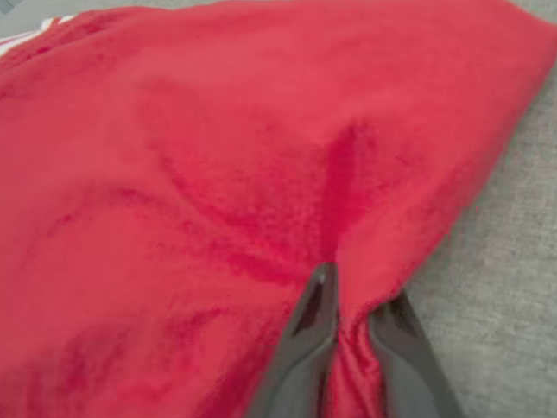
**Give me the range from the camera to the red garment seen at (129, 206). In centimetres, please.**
It's roughly 11.1 cm from the lens.

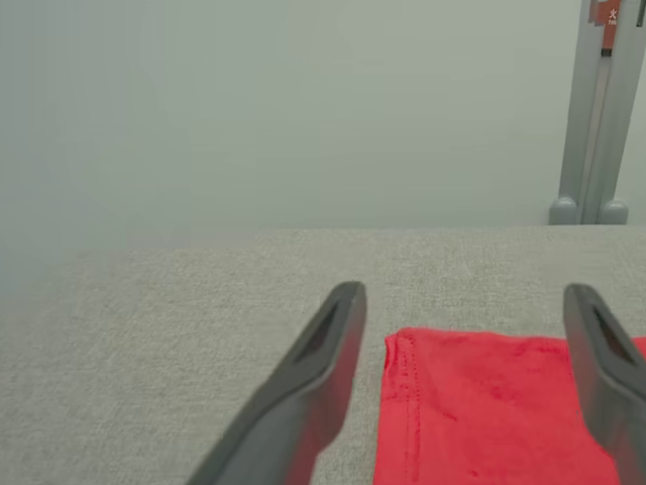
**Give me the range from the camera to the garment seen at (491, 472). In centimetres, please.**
It's roughly 18.9 cm from the lens.

